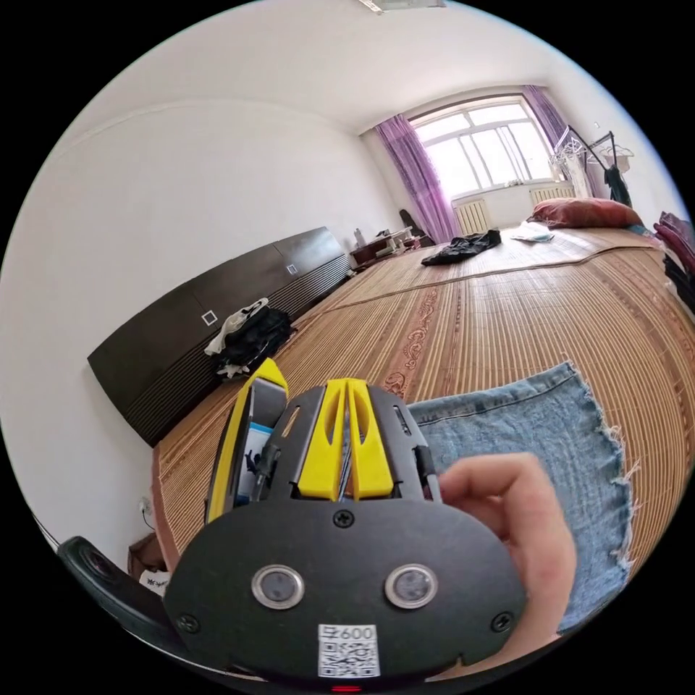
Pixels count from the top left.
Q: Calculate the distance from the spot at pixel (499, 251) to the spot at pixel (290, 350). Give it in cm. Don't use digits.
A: one hundred eight centimetres
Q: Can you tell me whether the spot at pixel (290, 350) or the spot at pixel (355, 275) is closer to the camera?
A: the spot at pixel (290, 350)
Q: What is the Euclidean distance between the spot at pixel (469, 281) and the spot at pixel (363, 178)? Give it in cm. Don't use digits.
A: three hundred fifty-one centimetres
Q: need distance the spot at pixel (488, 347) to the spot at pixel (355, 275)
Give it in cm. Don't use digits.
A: one hundred ninety centimetres
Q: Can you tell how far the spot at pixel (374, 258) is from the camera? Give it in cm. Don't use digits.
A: two hundred nineteen centimetres
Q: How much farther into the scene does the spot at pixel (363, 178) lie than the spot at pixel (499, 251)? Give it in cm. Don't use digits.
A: one hundred ninety-eight centimetres
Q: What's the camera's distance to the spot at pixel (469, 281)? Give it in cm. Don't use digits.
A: sixty centimetres
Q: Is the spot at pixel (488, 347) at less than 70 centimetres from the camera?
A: yes
